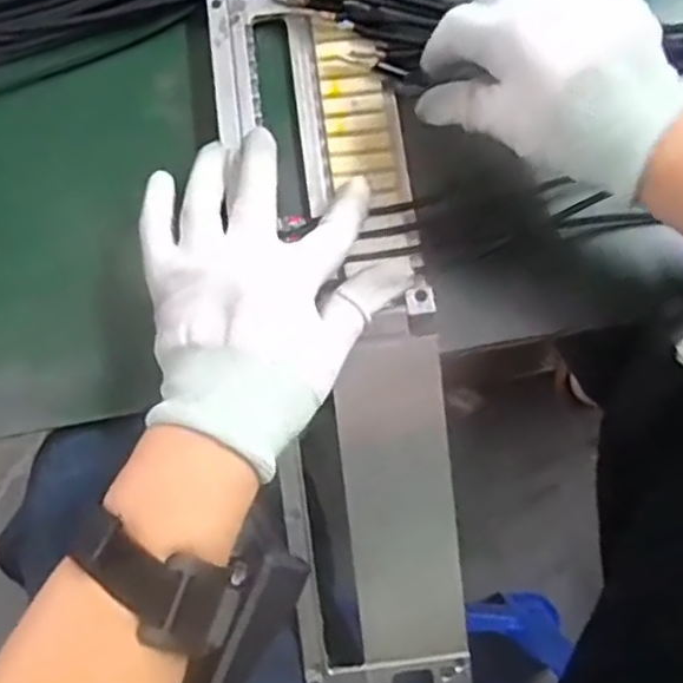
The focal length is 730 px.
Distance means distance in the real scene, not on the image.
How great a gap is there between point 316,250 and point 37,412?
0.162 metres

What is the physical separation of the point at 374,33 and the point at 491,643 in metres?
0.714

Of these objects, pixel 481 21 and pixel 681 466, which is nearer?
pixel 481 21

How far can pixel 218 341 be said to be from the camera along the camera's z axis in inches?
12.45

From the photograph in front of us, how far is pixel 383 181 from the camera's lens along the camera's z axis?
0.386 m

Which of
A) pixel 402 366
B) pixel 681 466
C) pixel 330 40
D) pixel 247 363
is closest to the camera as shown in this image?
pixel 247 363

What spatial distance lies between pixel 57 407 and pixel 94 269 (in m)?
0.077

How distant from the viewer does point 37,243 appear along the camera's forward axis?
0.395 m

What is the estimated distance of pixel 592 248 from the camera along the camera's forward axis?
397mm

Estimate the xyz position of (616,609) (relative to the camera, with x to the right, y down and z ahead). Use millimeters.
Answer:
(182, 177, 495)

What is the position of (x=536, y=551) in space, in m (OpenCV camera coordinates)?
(0.301, 0.324, 1.151)

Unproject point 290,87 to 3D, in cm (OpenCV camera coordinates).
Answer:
(-2.9, -14.4, 41.2)

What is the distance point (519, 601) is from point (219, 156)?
0.866m

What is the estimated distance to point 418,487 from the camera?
1.248 feet

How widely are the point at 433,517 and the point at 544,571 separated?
2.806 ft

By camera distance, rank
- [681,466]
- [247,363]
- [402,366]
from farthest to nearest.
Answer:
[681,466] → [402,366] → [247,363]

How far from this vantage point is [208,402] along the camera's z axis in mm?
308

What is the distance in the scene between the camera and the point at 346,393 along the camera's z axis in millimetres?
375

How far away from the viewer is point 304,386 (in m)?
0.324

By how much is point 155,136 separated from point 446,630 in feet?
1.033

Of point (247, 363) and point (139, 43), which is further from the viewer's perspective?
point (139, 43)

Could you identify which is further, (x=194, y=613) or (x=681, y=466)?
(x=681, y=466)

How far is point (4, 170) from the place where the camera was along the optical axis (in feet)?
1.325
